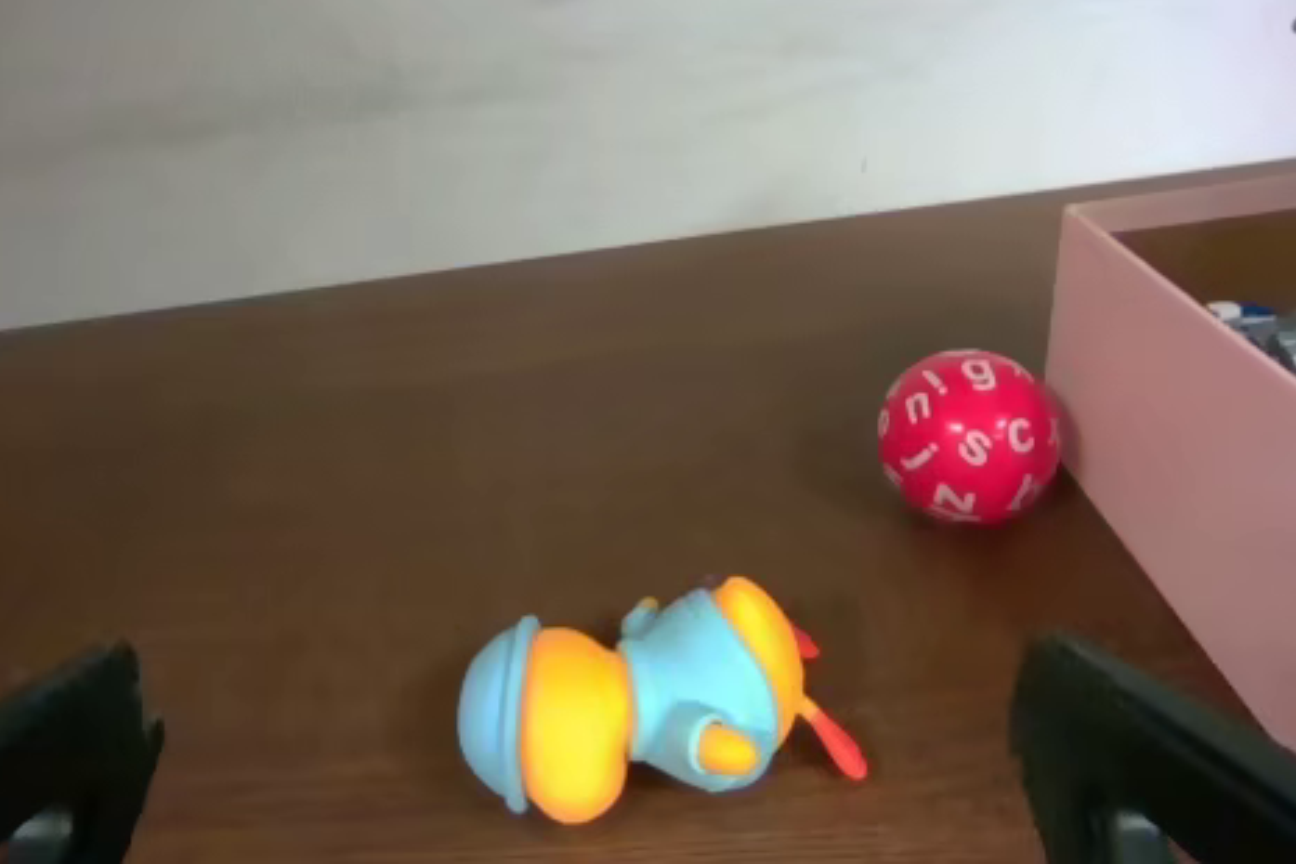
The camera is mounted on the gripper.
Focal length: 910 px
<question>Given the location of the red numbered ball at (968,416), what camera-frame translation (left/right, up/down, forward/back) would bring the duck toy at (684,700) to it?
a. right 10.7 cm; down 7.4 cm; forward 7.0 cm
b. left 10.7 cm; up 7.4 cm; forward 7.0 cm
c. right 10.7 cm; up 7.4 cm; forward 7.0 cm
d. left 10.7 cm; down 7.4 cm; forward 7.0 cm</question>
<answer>c. right 10.7 cm; up 7.4 cm; forward 7.0 cm</answer>
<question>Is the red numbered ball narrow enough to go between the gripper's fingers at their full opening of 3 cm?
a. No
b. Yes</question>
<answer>a. No</answer>
